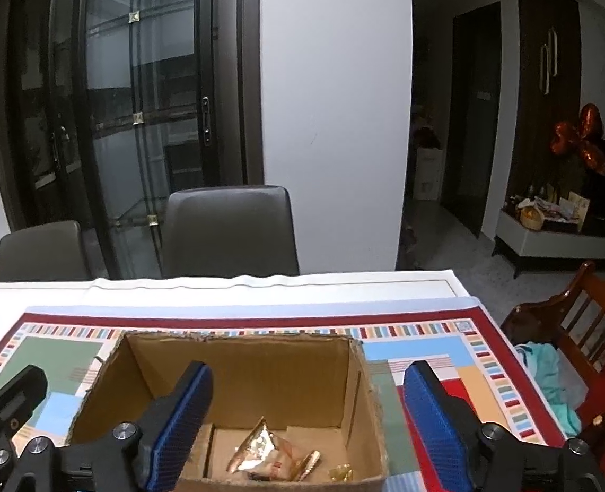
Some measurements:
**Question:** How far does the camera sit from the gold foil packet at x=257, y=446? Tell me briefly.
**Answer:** It's about 269 millimetres away.

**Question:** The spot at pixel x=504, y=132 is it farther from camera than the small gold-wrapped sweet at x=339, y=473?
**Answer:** yes

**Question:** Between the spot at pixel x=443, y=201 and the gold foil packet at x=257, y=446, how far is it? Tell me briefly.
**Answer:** It comes to 3489 millimetres.

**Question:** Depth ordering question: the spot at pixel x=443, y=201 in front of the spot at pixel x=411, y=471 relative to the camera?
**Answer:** no

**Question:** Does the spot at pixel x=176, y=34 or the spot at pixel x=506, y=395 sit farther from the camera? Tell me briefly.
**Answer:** The spot at pixel x=176, y=34, by depth.

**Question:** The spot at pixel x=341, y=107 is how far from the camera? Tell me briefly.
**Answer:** It's roughly 1197 millimetres from the lens.

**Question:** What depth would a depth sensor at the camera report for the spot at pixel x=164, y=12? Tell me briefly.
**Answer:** The spot at pixel x=164, y=12 sits about 1081 millimetres away.

